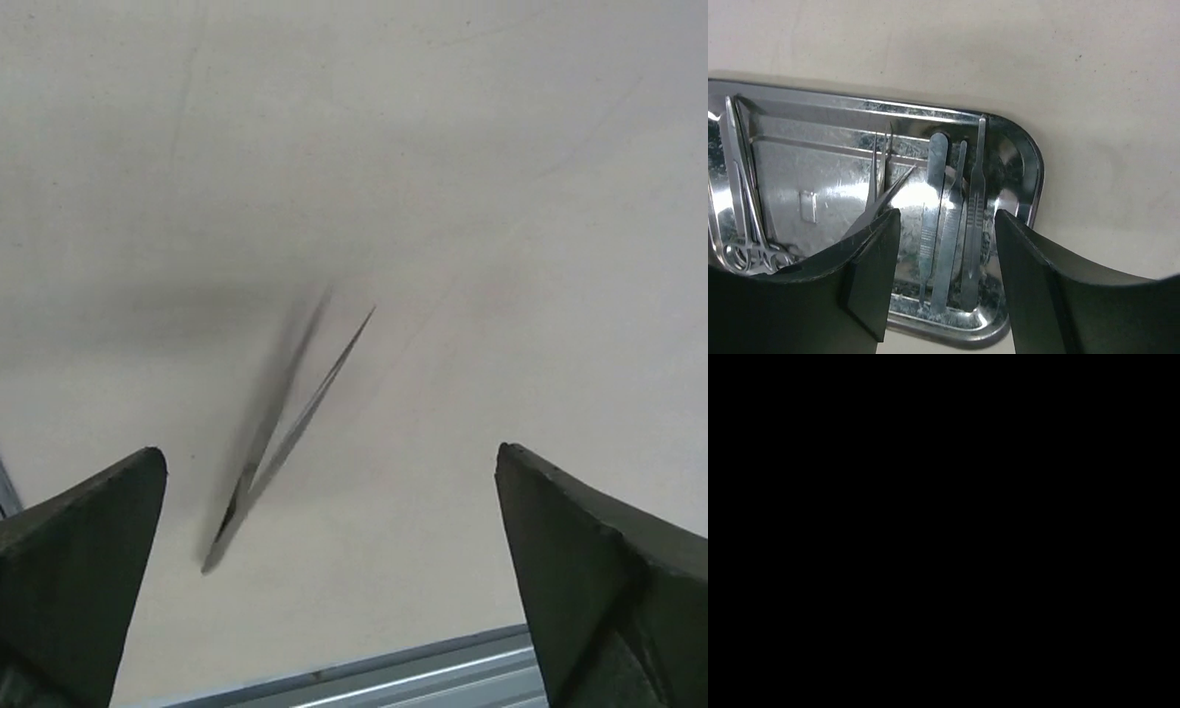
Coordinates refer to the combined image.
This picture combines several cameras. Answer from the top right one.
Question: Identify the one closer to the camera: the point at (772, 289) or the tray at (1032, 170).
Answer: The point at (772, 289).

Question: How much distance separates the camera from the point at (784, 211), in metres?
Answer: About 0.214 m.

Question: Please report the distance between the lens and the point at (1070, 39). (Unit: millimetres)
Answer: About 141 mm.

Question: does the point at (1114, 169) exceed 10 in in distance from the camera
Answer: No.

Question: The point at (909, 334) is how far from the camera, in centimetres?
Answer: About 22.5 cm.

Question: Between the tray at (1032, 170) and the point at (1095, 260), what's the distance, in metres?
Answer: About 0.069 m.

